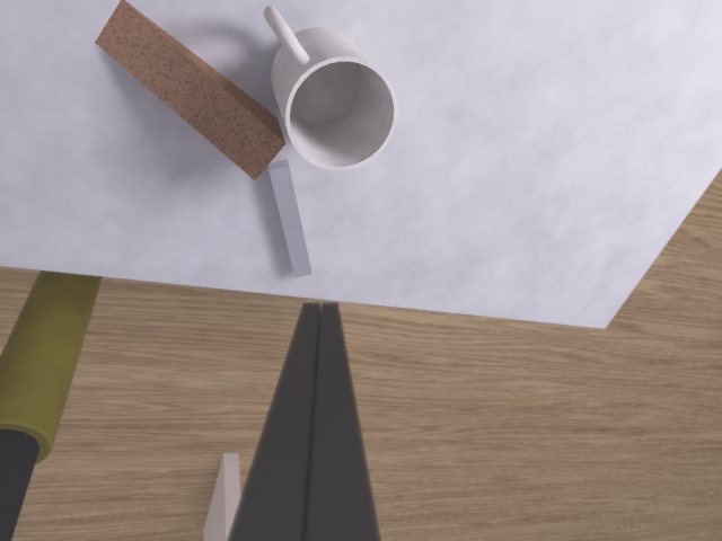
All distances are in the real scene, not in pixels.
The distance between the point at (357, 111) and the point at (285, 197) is 0.11 meters.
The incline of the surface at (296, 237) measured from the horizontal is 0 degrees.
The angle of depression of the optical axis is 52 degrees.
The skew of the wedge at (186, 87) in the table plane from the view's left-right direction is 43 degrees.
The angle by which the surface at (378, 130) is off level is 90 degrees.
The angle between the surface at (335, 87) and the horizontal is 0 degrees.
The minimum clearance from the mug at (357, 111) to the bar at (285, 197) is 0.04 meters.
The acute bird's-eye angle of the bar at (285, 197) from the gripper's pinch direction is 84 degrees.
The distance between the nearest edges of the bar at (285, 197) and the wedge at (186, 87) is 0.02 meters.
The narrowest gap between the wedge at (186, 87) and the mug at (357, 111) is 0.01 meters.
